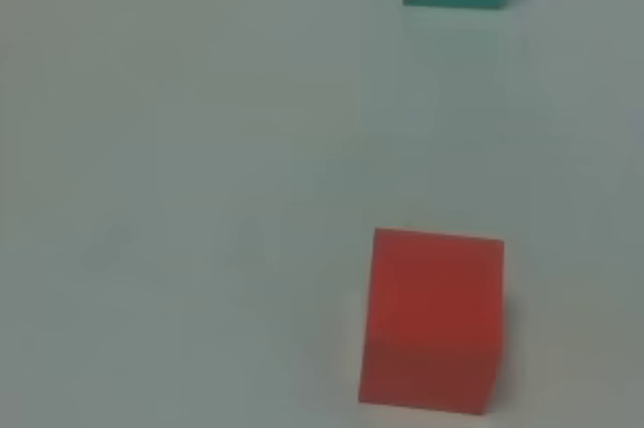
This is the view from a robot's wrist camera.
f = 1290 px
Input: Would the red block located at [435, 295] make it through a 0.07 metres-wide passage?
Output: yep
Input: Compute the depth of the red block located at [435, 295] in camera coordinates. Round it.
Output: 38 centimetres
